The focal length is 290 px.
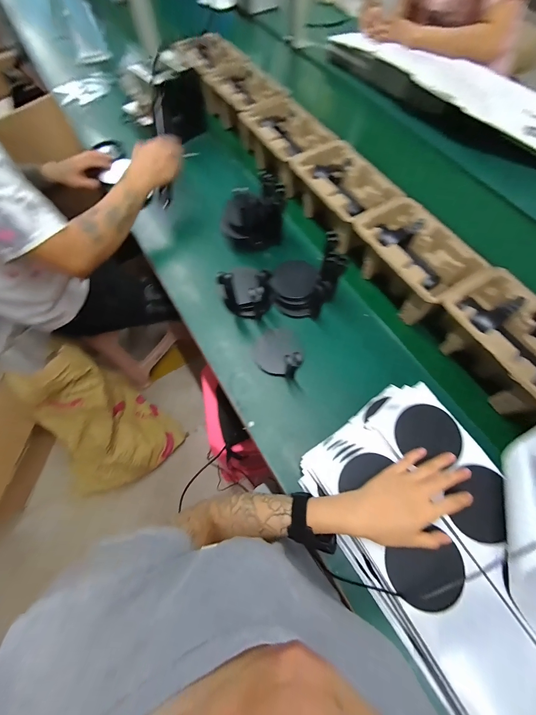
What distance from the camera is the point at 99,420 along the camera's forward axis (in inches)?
35.99

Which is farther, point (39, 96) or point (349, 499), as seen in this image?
point (39, 96)

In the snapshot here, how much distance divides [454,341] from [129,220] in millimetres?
698

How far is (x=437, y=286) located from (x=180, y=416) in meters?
1.108

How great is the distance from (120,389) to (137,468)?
311mm

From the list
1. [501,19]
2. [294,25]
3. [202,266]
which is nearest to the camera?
[202,266]

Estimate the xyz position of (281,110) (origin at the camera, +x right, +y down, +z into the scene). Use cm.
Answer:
(3.5, -61.5, 72.1)

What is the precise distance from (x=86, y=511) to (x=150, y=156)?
3.794ft

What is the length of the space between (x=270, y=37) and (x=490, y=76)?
91.3 cm

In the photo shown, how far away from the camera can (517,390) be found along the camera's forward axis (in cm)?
47.3

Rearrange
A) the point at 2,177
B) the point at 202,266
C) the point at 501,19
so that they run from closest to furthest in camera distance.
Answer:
the point at 2,177, the point at 202,266, the point at 501,19

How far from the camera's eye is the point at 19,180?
52.6 centimetres

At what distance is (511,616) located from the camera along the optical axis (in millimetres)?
335

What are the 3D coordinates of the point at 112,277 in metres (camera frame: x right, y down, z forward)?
(-0.455, -0.233, 0.841)

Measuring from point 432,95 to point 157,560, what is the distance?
3.996 feet

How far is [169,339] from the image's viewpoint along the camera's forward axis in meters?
1.224

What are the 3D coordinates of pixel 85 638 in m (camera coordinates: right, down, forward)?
(-0.120, 0.186, 0.186)

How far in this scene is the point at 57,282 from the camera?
739 mm

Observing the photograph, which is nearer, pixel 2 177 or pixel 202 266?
pixel 2 177

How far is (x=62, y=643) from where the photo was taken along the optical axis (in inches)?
7.08

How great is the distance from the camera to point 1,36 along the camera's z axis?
3.952 feet

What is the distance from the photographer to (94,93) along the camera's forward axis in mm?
901
